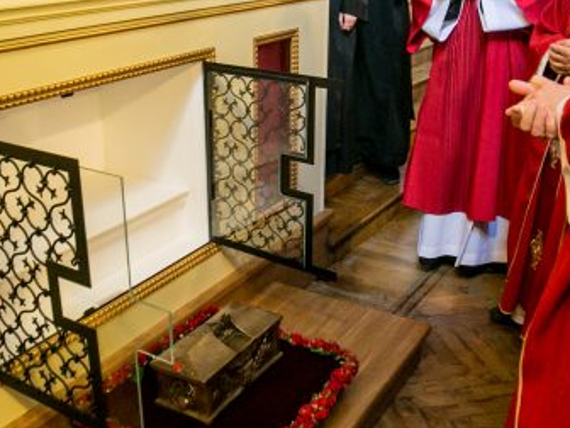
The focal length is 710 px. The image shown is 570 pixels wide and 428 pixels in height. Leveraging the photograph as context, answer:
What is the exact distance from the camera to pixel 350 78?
4854mm

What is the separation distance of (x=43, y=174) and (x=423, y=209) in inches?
97.7

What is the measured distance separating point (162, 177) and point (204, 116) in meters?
0.33

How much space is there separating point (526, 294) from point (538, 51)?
110cm

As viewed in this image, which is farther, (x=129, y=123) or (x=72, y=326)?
(x=129, y=123)

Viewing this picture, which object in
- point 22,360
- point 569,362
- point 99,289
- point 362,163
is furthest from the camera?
point 362,163

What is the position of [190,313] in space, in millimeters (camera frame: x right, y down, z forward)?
(-389, 404, 2939)

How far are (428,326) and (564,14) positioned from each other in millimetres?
1499

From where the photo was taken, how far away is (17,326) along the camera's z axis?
2065 mm

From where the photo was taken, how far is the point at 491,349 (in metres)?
3.21

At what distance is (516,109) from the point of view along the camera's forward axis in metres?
1.63

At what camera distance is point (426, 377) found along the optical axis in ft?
9.88

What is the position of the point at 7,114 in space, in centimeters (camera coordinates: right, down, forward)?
(-100, -36, 254)

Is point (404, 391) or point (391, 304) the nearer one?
point (404, 391)

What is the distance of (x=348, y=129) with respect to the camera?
484 centimetres

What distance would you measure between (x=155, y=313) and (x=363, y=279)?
4.56 ft

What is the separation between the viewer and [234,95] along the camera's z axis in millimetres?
2932

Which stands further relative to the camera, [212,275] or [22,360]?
[212,275]

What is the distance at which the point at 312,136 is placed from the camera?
2.67 metres

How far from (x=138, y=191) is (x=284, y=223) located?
709mm

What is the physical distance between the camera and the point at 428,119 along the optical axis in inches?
148

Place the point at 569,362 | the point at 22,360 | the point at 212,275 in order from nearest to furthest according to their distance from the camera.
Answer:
the point at 569,362 < the point at 22,360 < the point at 212,275

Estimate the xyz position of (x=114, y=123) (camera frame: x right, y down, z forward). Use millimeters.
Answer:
(-733, -393, 3035)
